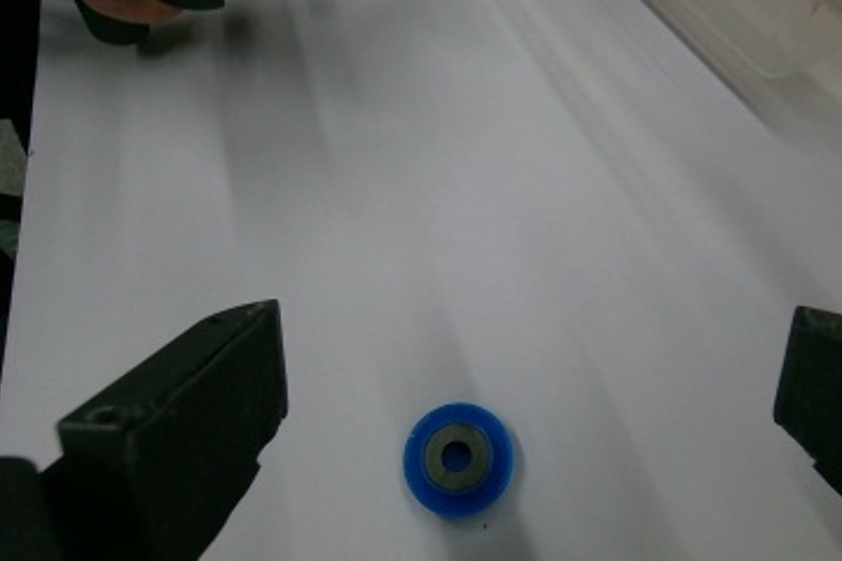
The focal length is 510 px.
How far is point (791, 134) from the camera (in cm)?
19.0
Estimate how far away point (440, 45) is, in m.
0.240
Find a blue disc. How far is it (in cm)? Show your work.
Location: (459, 449)
Edges: (418, 500), (498, 420)
Apparent span = sqrt((498 - 418)^2 + (500 - 420)^2) = 113 px
Real span: about 2.9 cm
Distance = focal length * real span / apparent span = 510 * 2.9 / 113 = 13.1 cm
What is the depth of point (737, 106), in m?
0.200
